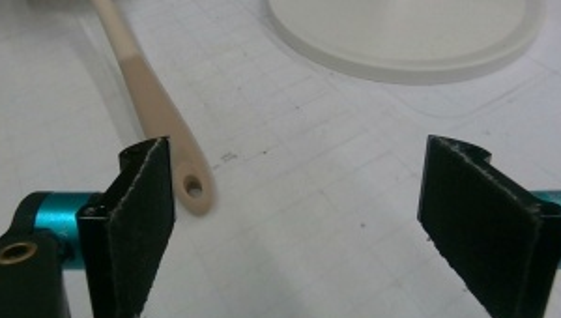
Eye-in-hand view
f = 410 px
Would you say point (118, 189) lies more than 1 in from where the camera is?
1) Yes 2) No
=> 1) Yes
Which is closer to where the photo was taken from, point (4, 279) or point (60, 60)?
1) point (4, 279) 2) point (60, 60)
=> 1) point (4, 279)
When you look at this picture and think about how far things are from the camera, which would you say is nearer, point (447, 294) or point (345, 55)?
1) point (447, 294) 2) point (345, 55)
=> 1) point (447, 294)
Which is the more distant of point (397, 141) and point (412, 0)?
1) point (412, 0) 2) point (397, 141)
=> 1) point (412, 0)
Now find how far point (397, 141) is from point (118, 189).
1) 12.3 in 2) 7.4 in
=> 2) 7.4 in
